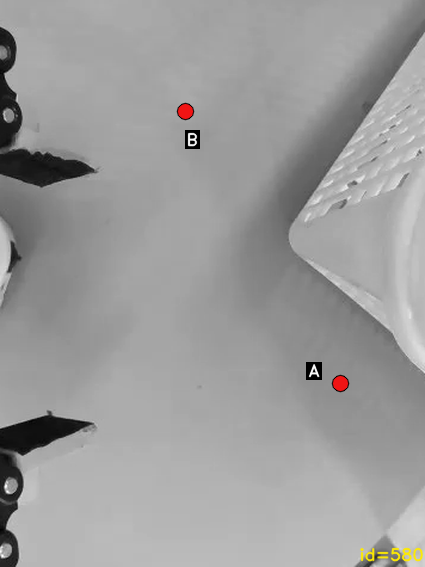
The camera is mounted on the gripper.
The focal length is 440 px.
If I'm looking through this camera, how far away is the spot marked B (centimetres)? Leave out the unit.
25.7
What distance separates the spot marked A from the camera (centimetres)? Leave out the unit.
26.8
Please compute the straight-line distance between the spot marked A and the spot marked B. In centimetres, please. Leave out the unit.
19.9
